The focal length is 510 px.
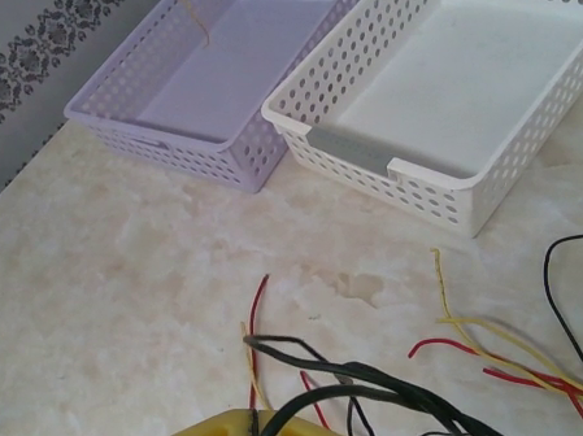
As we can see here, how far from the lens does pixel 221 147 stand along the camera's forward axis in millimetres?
451

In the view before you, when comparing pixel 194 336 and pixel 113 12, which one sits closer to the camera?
pixel 194 336

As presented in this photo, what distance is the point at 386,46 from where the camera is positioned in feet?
1.838

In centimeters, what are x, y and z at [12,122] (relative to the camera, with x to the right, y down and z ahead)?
(-40.5, -13.9, 71.7)

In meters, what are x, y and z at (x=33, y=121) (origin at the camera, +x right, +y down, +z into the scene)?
(-0.386, -0.145, 0.742)

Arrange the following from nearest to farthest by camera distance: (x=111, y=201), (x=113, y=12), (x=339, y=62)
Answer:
(x=339, y=62) < (x=111, y=201) < (x=113, y=12)

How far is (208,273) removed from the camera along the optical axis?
478 mm

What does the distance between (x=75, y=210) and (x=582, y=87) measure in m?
0.532

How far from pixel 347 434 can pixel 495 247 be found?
184 millimetres

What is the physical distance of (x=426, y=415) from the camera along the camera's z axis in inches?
13.72

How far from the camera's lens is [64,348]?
47.5 centimetres

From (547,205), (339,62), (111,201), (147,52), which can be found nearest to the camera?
(547,205)

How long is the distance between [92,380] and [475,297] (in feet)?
1.094

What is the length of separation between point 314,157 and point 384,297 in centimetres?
14.8

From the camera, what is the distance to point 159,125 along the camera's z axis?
63.6 cm

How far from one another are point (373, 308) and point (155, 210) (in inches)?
10.58

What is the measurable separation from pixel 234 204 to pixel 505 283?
261 mm

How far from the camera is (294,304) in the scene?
1.416 feet

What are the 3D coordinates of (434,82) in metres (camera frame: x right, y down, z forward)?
(0.143, -0.136, 0.531)

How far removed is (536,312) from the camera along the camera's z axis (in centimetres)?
37.0

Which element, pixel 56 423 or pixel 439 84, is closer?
pixel 56 423

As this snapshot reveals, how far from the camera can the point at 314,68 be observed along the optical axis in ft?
1.616

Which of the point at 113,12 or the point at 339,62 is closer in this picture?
the point at 339,62
